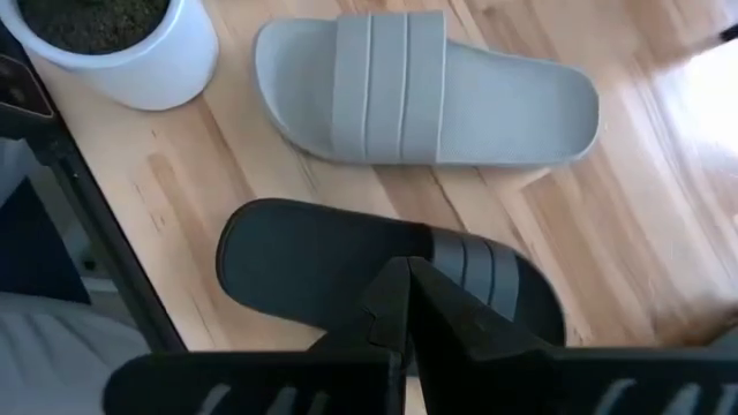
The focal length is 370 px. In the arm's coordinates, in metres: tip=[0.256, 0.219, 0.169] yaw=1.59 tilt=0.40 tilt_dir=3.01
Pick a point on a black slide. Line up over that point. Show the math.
Black slide: at (303, 251)
Where the gripper would land: (378, 241)
Offset right in the image ≈ -0.051 m
Offset up in the image ≈ -0.007 m
Image right, in the arm's axes = (cos(yaw), sin(yaw)) = (cos(1.59), sin(1.59)) = (-0.019, 1.000)
Image up, in the arm's axes = (-sin(yaw), cos(yaw)) = (-1.000, -0.019)
Move = offset right * image right + offset up * image up = -0.051 * (-0.019, 1.000) + (-0.007) * (-1.000, -0.019) = (0.008, -0.051) m
New position = tip + move = (0.256, 0.219) + (0.008, -0.051) = (0.264, 0.168) m
Length of the move = sqrt(0.008^2 + (-0.051)^2) = 0.052 m
Lined up to begin with (within 0.02 m)? 0.052 >= 0.02, so no
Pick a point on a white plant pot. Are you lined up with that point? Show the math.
White plant pot: at (152, 75)
Where the gripper would land: (378, 241)
Offset right in the image ≈ -0.140 m
Offset up in the image ≈ 0.103 m
Image right, in the arm's axes = (cos(yaw), sin(yaw)) = (cos(1.59), sin(1.59)) = (-0.019, 1.000)
Image up, in the arm's axes = (-sin(yaw), cos(yaw)) = (-1.000, -0.019)
Move = offset right * image right + offset up * image up = -0.140 * (-0.019, 1.000) + 0.103 * (-1.000, -0.019) = (-0.100, -0.142) m
New position = tip + move = (0.256, 0.219) + (-0.100, -0.142) = (0.156, 0.077) m
Length of the move = sqrt((-0.100)^2 + (-0.142)^2) = 0.174 m
Lined up (within 0.02 m)? 0.174 >= 0.02, so no
